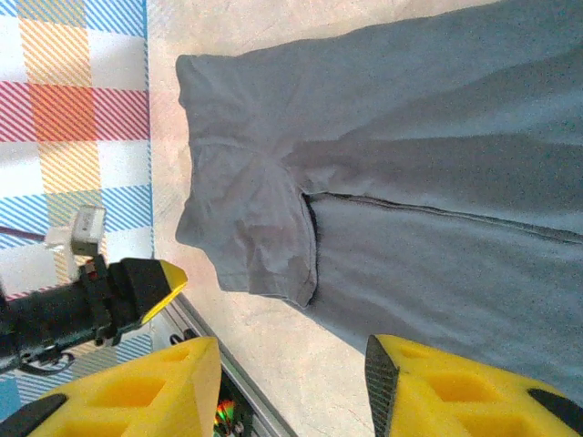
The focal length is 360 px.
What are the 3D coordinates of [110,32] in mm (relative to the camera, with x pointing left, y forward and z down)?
(287, 575, -305)

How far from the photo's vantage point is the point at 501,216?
0.603 ft

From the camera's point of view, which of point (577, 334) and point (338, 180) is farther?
point (338, 180)

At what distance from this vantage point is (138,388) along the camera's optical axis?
70 mm

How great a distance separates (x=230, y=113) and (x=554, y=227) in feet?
1.024

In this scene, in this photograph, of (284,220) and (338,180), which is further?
(284,220)

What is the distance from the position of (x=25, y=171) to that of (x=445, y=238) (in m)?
0.630

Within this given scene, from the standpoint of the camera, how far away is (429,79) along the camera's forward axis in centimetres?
20.7

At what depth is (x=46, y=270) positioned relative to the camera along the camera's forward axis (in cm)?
63.3

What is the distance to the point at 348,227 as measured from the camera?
27.6cm

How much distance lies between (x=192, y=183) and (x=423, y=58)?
34.9cm

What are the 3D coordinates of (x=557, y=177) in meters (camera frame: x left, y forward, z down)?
(-0.126, 0.166, -0.020)

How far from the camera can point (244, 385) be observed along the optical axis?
1.523ft

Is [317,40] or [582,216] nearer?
[582,216]

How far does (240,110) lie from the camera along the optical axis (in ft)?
1.217

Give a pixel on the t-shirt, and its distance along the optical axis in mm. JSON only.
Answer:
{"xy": [428, 164], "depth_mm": 215}

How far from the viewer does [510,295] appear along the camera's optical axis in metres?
0.190

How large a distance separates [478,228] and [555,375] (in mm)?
81
